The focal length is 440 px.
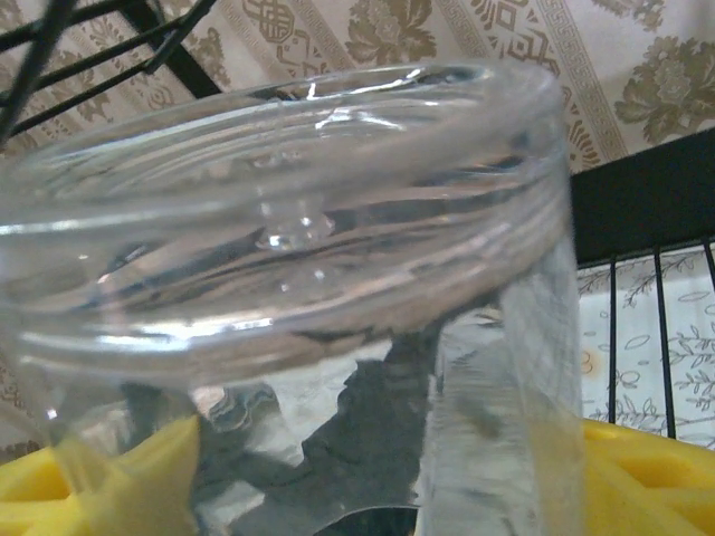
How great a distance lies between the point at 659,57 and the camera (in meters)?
0.276

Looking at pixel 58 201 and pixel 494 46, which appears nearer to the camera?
pixel 494 46

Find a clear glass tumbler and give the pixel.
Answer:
(292, 223)

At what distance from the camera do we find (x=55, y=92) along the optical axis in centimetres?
42.7

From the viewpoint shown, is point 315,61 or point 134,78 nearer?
point 315,61

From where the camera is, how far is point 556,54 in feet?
0.953

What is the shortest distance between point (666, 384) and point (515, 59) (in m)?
0.231

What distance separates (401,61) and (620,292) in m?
0.219

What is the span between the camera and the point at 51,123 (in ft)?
1.485

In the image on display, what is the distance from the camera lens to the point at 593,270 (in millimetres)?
238

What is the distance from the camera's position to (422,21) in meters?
0.301

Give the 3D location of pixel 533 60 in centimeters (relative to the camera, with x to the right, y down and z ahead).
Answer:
(11.9, -14.2, 29.7)

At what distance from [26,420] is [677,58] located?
0.822m

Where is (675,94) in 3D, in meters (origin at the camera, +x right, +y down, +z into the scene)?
(0.208, -0.115, 0.286)

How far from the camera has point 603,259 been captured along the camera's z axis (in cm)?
24.1

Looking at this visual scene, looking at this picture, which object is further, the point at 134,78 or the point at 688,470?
the point at 134,78

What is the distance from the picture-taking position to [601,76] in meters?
0.291

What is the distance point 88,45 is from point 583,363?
0.461m
